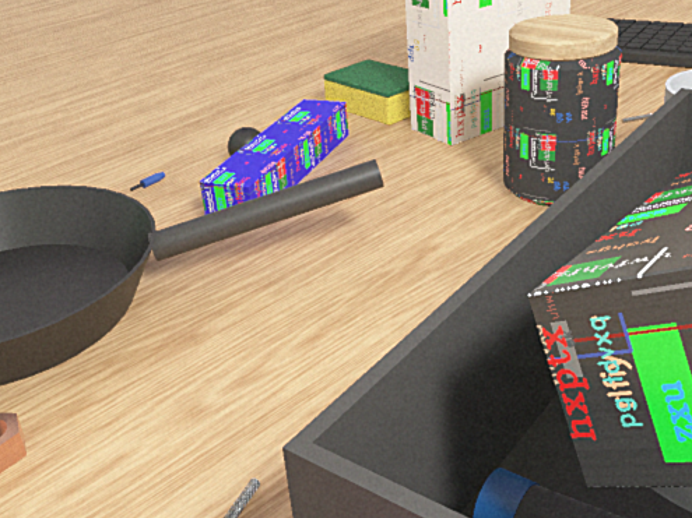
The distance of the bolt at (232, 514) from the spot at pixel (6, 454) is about 0.14 m.
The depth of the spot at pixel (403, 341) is 0.34 m.
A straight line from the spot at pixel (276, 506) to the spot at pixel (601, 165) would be 0.25 m long.
